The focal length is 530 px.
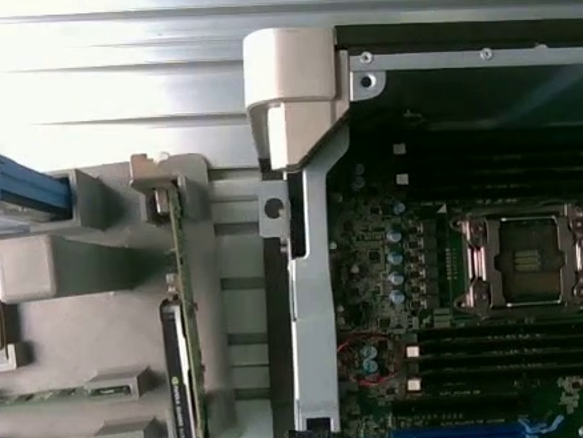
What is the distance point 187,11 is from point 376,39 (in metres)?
0.23

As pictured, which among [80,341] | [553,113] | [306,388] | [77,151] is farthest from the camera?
[77,151]

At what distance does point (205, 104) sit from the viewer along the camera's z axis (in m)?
0.39

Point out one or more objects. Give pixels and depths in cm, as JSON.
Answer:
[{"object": "grey holder", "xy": [81, 344], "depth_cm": 36.2}, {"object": "ram", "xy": [119, 390], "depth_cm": 33.9}, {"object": "white slatted bench", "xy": [69, 8], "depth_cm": 39.8}, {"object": "green motherboard", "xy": [507, 328], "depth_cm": 35.5}]

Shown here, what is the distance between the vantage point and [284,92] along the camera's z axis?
218 mm

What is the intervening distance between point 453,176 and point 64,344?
0.29m

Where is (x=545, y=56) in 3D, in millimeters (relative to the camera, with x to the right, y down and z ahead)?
(106, -68, 223)

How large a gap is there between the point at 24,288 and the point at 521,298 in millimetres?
305

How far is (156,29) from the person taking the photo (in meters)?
0.40

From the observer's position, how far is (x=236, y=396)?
37.0cm

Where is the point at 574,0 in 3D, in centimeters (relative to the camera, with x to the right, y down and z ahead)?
(20.9, -16.1, 39.5)

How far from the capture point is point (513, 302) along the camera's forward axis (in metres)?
0.36

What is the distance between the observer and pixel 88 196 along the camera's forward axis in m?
0.35

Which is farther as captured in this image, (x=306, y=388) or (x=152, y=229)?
(x=152, y=229)

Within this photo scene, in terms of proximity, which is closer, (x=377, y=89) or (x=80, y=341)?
(x=377, y=89)

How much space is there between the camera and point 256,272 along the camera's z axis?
1.247ft

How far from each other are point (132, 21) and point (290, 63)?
0.755 feet

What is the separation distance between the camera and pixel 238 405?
369mm
